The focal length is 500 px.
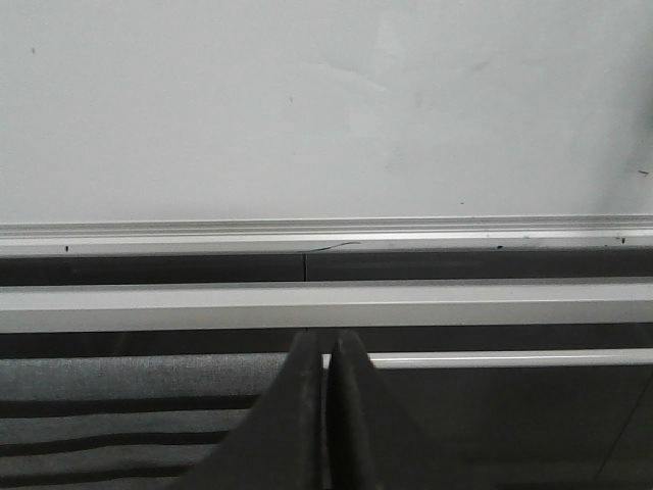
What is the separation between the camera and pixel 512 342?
0.32 meters

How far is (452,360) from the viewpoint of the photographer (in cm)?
32.5

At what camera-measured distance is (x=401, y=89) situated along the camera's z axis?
0.716 ft

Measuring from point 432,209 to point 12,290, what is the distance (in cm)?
23.6

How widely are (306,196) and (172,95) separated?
0.08 meters

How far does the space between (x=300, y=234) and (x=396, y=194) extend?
53mm

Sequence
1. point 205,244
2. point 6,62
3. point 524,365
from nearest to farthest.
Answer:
point 6,62 < point 205,244 < point 524,365

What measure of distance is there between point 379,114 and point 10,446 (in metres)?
0.34

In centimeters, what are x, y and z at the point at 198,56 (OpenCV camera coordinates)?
(-5.4, -7.0, 21.0)

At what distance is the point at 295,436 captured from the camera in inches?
2.84

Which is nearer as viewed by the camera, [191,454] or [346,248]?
[346,248]

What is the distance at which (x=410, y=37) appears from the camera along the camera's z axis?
206mm

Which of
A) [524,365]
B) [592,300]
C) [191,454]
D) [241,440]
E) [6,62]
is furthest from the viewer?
[191,454]

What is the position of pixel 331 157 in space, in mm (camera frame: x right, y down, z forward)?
(2, -31, 237)

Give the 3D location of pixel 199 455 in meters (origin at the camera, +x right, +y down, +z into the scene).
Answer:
(-0.092, 0.167, 0.366)

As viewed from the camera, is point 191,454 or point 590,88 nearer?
point 590,88

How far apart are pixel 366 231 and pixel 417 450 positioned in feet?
0.63

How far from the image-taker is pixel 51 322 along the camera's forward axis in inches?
11.29

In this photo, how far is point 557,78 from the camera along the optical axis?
0.22 m

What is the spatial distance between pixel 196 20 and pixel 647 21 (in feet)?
0.59

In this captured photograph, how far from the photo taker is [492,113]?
0.23m

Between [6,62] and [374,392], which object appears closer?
[374,392]

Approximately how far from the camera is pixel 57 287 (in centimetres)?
28.7
